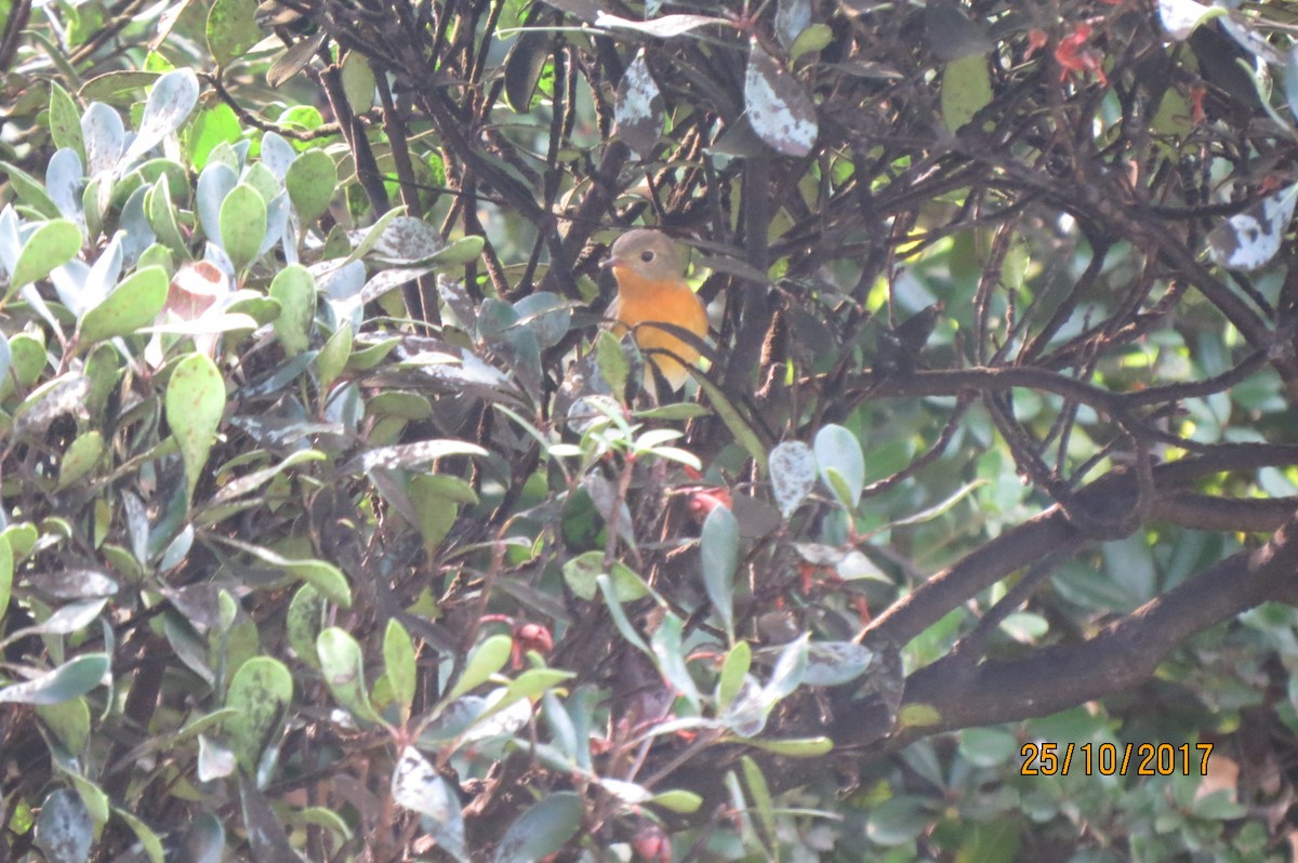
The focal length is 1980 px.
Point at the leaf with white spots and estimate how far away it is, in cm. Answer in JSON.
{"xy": [413, 454], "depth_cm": 94.6}
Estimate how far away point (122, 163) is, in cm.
103.0
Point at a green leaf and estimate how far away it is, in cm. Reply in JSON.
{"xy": [195, 411], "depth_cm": 89.7}
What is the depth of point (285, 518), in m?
1.014
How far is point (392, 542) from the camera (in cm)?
106.3
